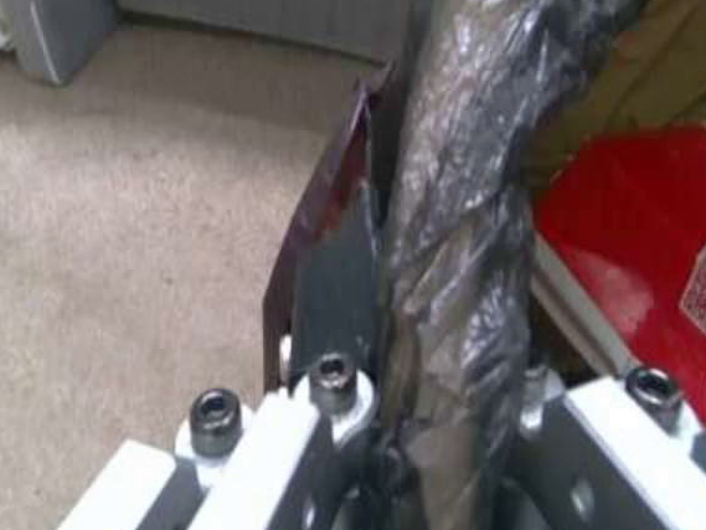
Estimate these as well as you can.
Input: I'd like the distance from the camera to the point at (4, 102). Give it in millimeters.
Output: 670 mm
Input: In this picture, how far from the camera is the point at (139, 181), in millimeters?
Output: 610 mm
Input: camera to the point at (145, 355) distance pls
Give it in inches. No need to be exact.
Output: 20 in
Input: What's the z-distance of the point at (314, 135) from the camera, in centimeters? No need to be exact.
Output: 67 cm
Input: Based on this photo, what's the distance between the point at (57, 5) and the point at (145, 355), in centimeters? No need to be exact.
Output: 35 cm
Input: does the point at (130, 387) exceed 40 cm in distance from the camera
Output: Yep
